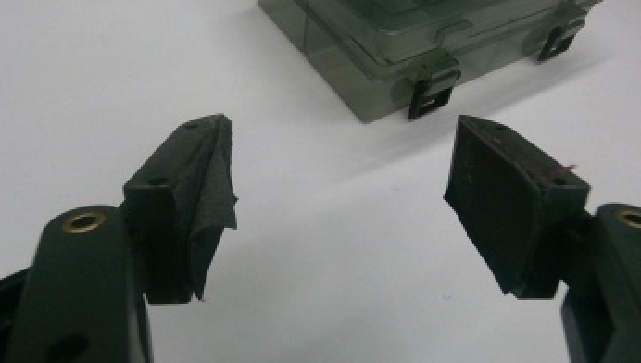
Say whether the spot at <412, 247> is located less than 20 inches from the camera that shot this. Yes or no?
yes
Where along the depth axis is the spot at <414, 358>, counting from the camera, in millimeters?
153 millimeters
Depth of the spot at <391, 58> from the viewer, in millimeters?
182 millimeters
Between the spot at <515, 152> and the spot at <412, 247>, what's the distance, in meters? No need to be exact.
0.10 meters
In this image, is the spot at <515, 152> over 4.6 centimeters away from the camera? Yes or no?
yes
